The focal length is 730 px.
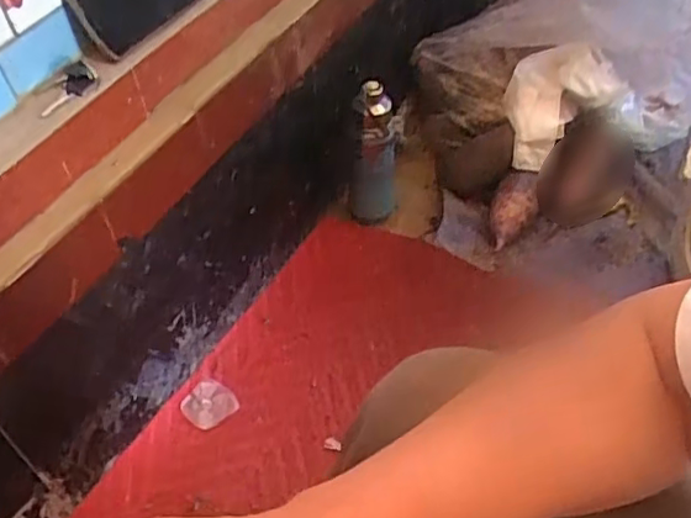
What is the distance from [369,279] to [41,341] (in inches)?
18.75

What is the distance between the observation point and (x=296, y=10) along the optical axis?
2.774ft

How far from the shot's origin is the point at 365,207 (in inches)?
45.63

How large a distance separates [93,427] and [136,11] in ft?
1.516

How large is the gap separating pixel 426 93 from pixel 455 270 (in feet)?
0.982

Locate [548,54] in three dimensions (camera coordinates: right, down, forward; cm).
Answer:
(29.6, -29.8, 106.5)

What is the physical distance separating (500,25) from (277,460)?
0.701 meters

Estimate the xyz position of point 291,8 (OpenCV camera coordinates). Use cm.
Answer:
(-6.2, -29.0, 84.3)

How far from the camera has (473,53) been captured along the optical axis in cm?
111.1

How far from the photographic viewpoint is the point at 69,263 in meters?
0.694

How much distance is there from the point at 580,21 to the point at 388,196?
384 mm

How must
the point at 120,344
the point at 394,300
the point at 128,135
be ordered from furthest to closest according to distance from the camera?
the point at 394,300 → the point at 120,344 → the point at 128,135

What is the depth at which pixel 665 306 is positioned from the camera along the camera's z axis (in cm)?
38.2

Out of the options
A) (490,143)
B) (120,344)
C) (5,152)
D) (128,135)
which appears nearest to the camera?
(5,152)

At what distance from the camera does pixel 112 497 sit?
0.886 metres

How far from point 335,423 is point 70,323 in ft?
1.199

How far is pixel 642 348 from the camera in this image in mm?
369

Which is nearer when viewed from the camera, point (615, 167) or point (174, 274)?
point (174, 274)

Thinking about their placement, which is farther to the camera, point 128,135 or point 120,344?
point 120,344

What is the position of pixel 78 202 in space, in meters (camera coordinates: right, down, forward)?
(-0.234, -0.049, 0.639)

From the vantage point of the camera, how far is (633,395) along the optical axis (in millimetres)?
355

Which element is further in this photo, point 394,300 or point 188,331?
point 394,300

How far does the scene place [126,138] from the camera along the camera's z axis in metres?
0.688
